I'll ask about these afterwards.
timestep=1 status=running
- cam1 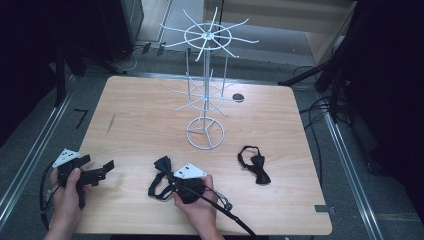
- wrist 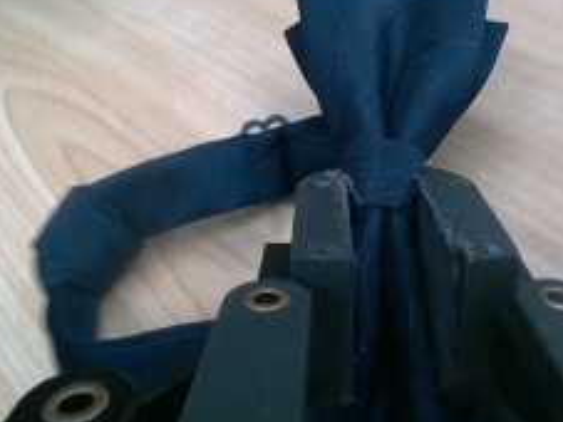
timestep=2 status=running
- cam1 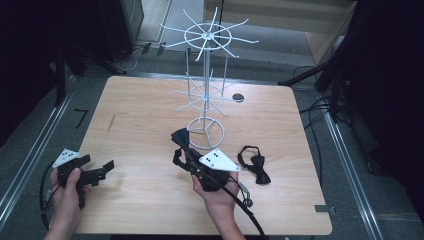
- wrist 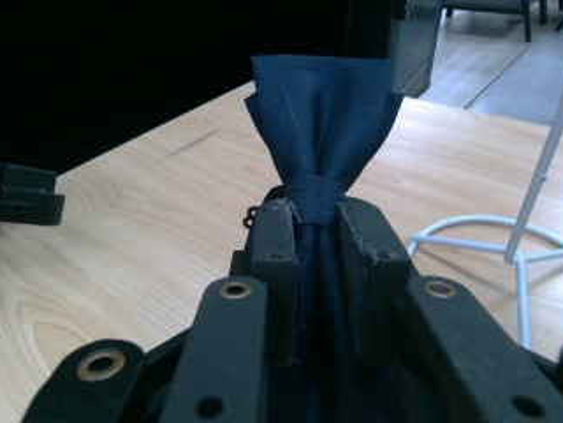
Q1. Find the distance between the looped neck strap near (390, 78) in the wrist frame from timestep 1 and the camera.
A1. 108 mm

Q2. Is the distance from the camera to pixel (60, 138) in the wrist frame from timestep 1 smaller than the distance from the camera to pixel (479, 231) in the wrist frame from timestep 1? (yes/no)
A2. no

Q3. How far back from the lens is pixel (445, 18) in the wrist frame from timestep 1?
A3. 104 mm

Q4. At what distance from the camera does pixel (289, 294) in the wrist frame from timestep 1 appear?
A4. 71 mm

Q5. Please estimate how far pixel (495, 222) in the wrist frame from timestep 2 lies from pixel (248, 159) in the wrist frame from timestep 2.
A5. 237 mm

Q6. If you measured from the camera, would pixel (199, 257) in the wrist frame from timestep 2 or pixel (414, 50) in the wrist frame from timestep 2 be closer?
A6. pixel (199, 257) in the wrist frame from timestep 2

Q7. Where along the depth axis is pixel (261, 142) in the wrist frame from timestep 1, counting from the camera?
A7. 127 mm

